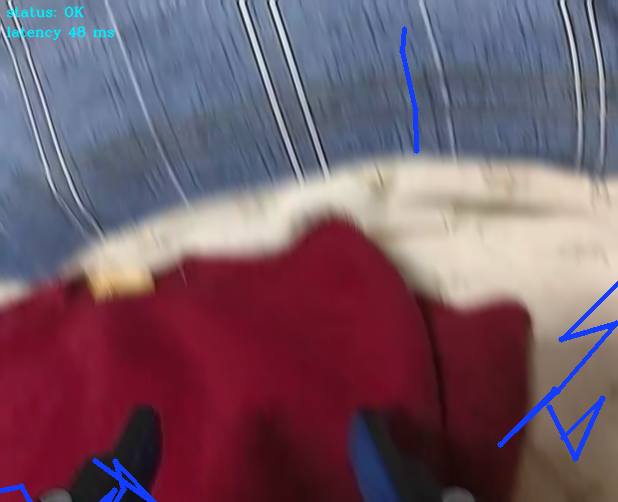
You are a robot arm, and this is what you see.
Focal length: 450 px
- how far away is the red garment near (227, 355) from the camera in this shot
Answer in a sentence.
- The scene depth at the red garment near (227, 355) is 185 mm.
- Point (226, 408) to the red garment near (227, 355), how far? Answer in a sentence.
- Going straight from point (226, 408) to the red garment near (227, 355) covers 26 mm.
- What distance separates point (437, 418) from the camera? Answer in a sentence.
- Point (437, 418) sits 145 mm from the camera.
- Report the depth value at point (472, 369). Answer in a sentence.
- The camera is separated from point (472, 369) by 154 mm.
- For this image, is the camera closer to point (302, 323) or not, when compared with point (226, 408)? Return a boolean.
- False
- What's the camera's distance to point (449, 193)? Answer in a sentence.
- The scene depth at point (449, 193) is 225 mm.
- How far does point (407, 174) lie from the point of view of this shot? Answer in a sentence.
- Point (407, 174) lies at roughly 237 mm from the camera.
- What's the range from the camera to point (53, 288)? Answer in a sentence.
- The distance from the camera to point (53, 288) comes out to 274 mm.
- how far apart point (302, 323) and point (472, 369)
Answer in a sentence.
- Point (302, 323) and point (472, 369) are 75 mm apart.
